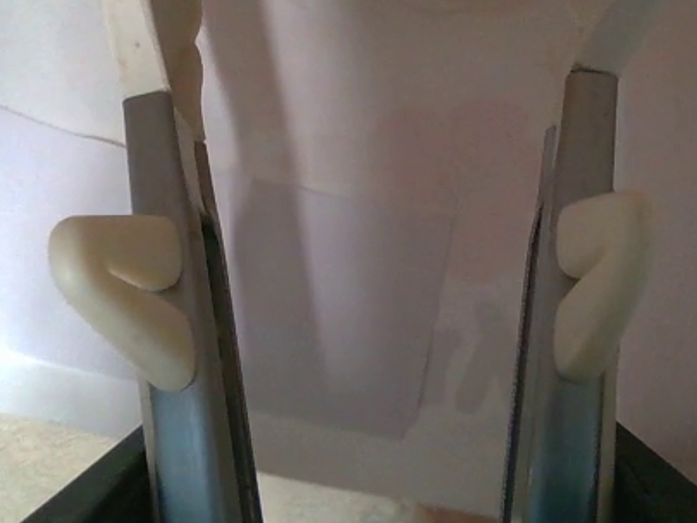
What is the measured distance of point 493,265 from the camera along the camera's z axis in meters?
0.21

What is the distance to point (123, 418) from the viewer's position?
0.18m

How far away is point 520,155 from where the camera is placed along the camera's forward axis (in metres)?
0.21

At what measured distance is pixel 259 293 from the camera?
18.9cm

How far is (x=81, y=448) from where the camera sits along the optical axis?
0.576 ft

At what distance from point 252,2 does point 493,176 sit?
0.09 m

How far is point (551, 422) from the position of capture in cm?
7.3

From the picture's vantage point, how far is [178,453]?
3.02 inches

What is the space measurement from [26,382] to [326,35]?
118 millimetres

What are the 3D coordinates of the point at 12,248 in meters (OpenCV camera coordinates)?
(-0.080, -0.003, 0.162)

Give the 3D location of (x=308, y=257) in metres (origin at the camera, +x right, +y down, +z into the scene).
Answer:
(-0.011, -0.001, 0.192)

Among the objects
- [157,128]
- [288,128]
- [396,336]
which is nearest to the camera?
[157,128]

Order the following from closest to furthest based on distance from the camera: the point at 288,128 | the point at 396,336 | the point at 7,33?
the point at 7,33 < the point at 288,128 < the point at 396,336

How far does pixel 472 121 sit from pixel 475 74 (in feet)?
0.05

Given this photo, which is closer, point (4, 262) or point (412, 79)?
point (4, 262)

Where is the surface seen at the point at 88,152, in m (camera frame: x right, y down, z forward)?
(-0.064, -0.027, 0.165)

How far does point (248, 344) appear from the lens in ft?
0.62

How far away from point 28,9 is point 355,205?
97mm

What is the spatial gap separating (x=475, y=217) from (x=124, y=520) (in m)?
0.15

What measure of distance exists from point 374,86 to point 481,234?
0.06 meters

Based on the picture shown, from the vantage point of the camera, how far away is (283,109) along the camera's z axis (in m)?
0.18

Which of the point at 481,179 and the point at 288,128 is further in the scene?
the point at 481,179
